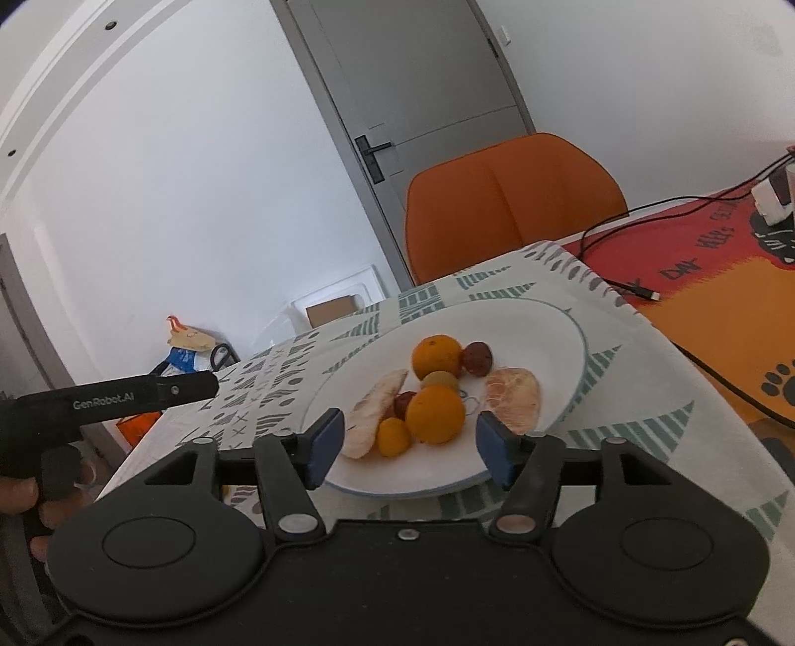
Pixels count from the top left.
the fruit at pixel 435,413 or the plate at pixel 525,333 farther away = The plate.
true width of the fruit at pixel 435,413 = 4 cm.
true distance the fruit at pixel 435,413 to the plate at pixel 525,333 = 10 cm.
